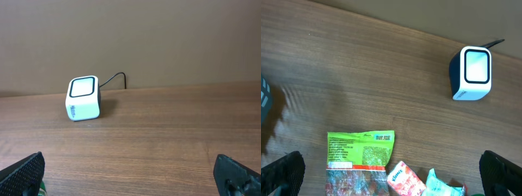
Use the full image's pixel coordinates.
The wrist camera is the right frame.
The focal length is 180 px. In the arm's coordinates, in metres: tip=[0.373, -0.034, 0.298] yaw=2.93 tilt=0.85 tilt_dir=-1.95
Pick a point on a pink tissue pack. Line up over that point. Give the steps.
Pink tissue pack: pixel (405, 179)
Going straight down, the gripper lands at: (365, 165)
Error right in the picture ≈ 0.081 m
Error up in the picture ≈ -0.026 m
Picture right, in the arm's axes = (cos(yaw), sin(yaw)) = (cos(2.93), sin(2.93)) = (-0.978, 0.210)
Picture up, in the arm's axes = (-sin(yaw), cos(yaw)) = (-0.210, -0.978)
Move = error right × picture right + error up × picture up = 0.081 × (-0.978, 0.210) + (-0.026) × (-0.210, -0.978) = (-0.074, 0.042) m
New position = tip + move = (0.373, -0.034) + (-0.074, 0.042) = (0.299, 0.008) m
Distance to move = √((-0.074)² + 0.042²) = 0.085 m
Already lined up (within 0.02 m)? 0.085 ≥ 0.02, so no
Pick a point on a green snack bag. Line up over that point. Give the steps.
Green snack bag: pixel (361, 158)
Going straight down, the gripper lands at: (365, 165)
Error right in the picture ≈ -0.010 m
Error up in the picture ≈ 0.013 m
Picture right, in the arm's axes = (cos(yaw), sin(yaw)) = (cos(2.93), sin(2.93)) = (-0.978, 0.210)
Picture up, in the arm's axes = (-sin(yaw), cos(yaw)) = (-0.210, -0.978)
Move = error right × picture right + error up × picture up = -0.010 × (-0.978, 0.210) + 0.013 × (-0.210, -0.978) = (0.007, -0.015) m
New position = tip + move = (0.373, -0.034) + (0.007, -0.015) = (0.380, -0.049) m
Distance to move = √(0.007² + (-0.015)²) = 0.017 m
Already lined up (within 0.02 m)? 0.017 < 0.02, so yes
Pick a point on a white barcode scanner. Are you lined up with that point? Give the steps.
White barcode scanner: pixel (471, 73)
Going straight down, the gripper lands at: (365, 165)
Error right in the picture ≈ 0.242 m
Error up in the picture ≈ 0.213 m
Picture right, in the arm's axes = (cos(yaw), sin(yaw)) = (cos(2.93), sin(2.93)) = (-0.978, 0.210)
Picture up, in the arm's axes = (-sin(yaw), cos(yaw)) = (-0.210, -0.978)
Move = error right × picture right + error up × picture up = 0.242 × (-0.978, 0.210) + 0.213 × (-0.210, -0.978) = (-0.281, -0.157) m
New position = tip + move = (0.373, -0.034) + (-0.281, -0.157) = (0.092, -0.191) m
Distance to move = √((-0.281)² + (-0.157)²) = 0.322 m
Lined up (within 0.02 m)? 0.322 ≥ 0.02, so no
